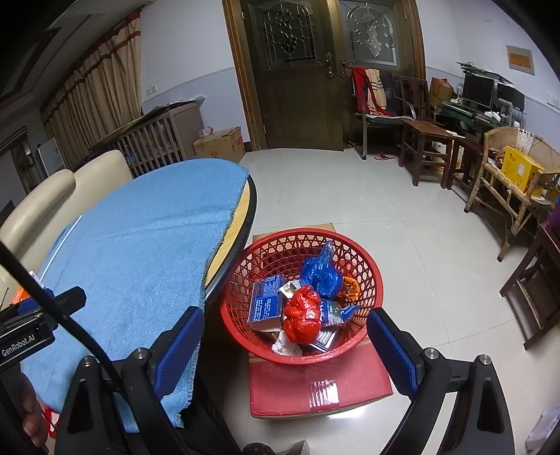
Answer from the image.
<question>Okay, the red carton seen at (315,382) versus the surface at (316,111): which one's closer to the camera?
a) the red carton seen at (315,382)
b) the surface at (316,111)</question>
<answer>a</answer>
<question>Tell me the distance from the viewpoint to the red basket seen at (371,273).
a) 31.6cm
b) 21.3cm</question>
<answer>a</answer>
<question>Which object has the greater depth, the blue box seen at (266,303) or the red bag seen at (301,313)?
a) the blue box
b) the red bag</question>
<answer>a</answer>
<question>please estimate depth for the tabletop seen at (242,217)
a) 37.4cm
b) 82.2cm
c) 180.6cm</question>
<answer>a</answer>
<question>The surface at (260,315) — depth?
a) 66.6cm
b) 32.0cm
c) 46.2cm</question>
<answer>b</answer>
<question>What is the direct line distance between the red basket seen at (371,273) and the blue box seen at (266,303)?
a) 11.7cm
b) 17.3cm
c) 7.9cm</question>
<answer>b</answer>
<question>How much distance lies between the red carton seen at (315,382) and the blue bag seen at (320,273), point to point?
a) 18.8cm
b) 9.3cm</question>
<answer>a</answer>
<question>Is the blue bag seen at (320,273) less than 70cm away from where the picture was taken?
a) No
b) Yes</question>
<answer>b</answer>
